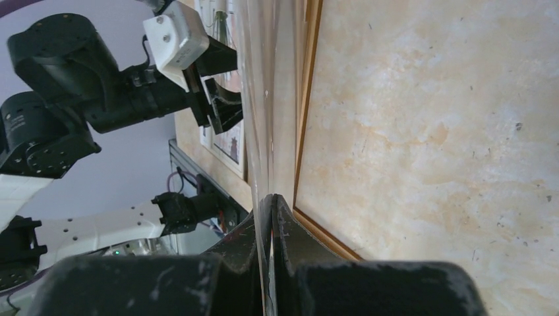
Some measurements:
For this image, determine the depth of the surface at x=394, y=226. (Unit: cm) 31.6
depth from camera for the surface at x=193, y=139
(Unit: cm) 71.7
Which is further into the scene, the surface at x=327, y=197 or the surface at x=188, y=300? surface at x=327, y=197
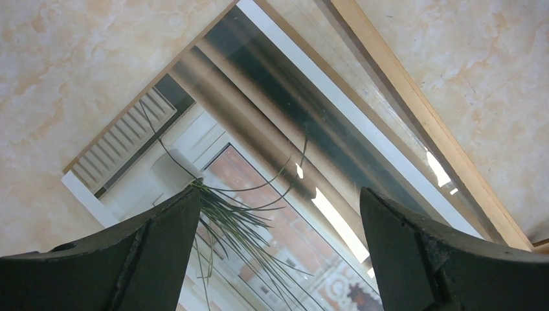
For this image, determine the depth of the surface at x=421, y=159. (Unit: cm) 31.8
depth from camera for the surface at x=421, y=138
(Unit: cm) 31.8
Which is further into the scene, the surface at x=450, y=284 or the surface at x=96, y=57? surface at x=96, y=57
